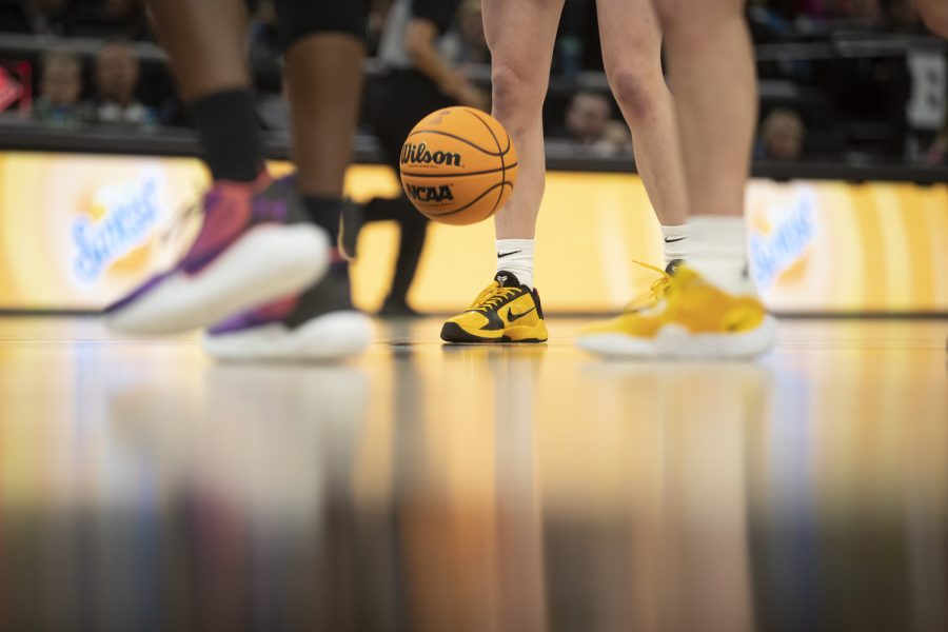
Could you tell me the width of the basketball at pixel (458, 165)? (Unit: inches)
Looks like 8.6 in.

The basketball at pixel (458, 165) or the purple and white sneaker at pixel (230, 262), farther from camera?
Looks like the basketball.

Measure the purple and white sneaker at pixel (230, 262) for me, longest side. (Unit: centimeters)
Best guess, 28.2 cm.

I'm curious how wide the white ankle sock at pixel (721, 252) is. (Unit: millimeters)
About 86 mm, judging by the image.

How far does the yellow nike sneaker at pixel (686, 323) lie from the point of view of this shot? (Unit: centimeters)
About 251.5 cm.

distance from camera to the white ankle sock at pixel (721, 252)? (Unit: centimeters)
Maybe 247.6 cm.

